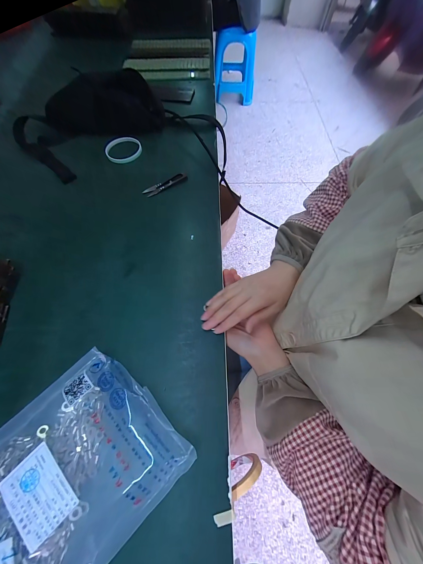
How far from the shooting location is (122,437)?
0.774 feet

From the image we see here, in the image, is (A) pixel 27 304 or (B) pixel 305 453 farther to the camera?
(A) pixel 27 304

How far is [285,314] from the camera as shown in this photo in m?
0.316

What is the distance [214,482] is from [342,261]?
289mm

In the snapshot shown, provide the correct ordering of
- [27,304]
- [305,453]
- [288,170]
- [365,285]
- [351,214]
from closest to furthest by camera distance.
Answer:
1. [365,285]
2. [351,214]
3. [305,453]
4. [27,304]
5. [288,170]

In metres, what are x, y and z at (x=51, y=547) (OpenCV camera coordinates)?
(-0.167, 0.277, 0.216)

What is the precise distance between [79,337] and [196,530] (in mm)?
281

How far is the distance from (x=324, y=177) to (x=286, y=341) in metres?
1.667

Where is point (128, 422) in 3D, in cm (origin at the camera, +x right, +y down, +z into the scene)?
(-9.6, 16.3, 24.0)

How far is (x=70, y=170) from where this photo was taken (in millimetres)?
450

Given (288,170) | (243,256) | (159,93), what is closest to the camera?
(159,93)

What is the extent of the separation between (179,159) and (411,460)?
22.92 inches

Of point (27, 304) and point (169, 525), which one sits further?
point (27, 304)

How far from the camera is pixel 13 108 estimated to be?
0.555 m

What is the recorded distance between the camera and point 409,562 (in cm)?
16.2

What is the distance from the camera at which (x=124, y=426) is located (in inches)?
9.40

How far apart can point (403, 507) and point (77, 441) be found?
34.0 centimetres

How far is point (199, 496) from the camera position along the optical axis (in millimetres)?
241

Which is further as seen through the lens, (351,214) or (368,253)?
(351,214)

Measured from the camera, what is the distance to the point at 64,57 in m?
0.664

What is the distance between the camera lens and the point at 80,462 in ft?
0.813

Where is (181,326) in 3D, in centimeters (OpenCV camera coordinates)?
(-4.7, 6.9, 32.2)

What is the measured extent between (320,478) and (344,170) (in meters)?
0.424
